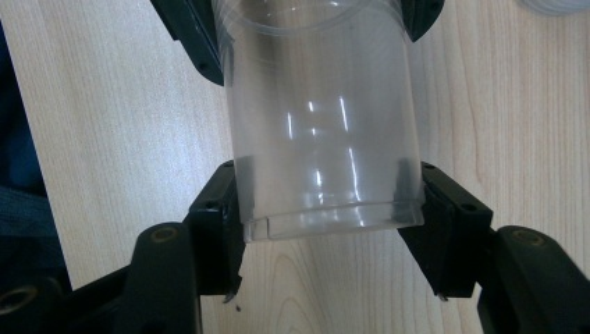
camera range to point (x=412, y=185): 0.079m.
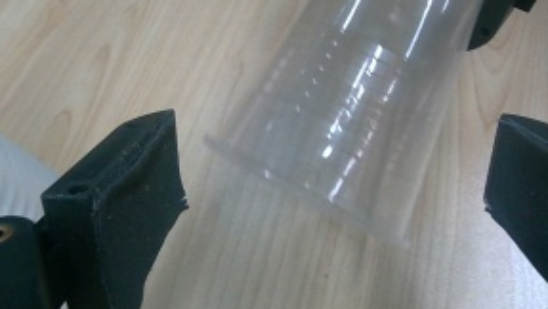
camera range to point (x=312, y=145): 0.196m.
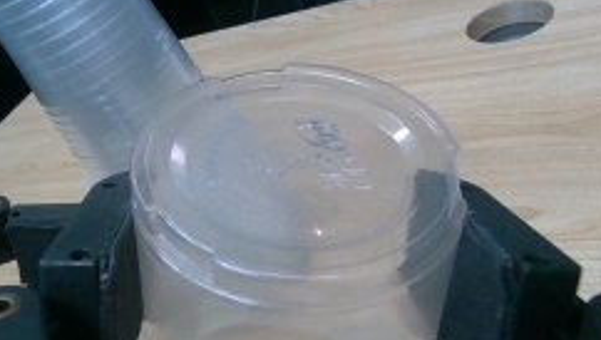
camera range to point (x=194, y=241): 0.074m.
